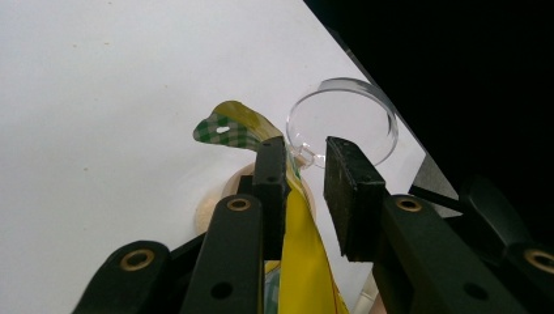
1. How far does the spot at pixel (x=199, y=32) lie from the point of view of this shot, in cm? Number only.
34.9
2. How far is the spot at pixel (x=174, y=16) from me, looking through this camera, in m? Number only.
0.338
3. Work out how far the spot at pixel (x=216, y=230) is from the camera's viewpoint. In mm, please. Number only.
64
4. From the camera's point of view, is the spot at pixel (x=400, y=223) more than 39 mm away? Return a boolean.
true
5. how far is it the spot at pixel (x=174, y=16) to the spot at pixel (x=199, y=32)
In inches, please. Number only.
1.3
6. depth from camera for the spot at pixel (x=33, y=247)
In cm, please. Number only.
21.3
